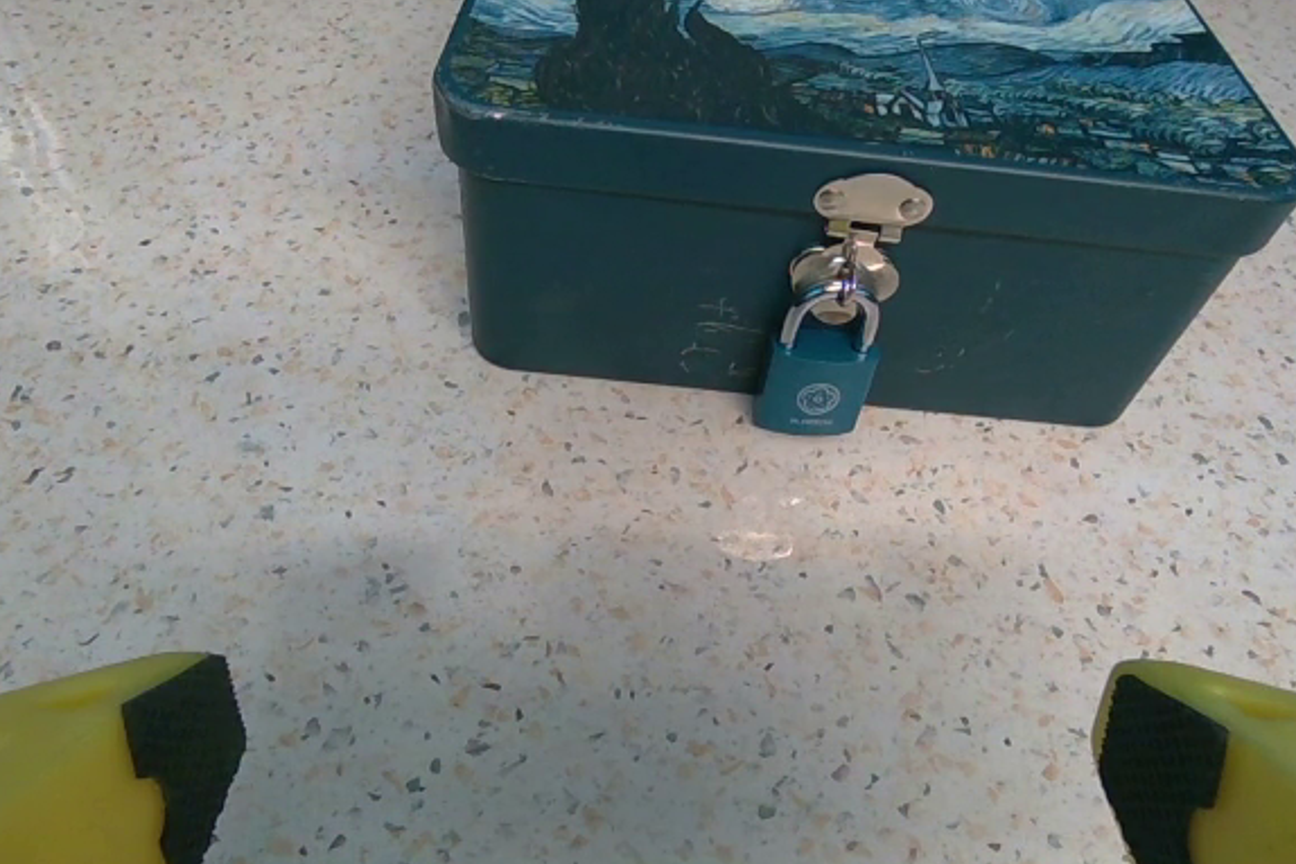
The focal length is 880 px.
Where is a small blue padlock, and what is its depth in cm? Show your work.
Location: (820, 366)
Edges: (776, 344), (872, 375)
Apparent size = √((872 − 776)² + (375 − 344)²) = 101 px
Actual size ≈ 2.3 cm
Depth = focal length × actual size / apparent size = 880 × 2.3 / 101 = 20.0 cm
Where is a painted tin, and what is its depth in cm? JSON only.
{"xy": [680, 50], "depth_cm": 18.3}
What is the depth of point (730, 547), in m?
0.191
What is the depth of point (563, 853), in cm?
14.9
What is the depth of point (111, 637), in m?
0.168
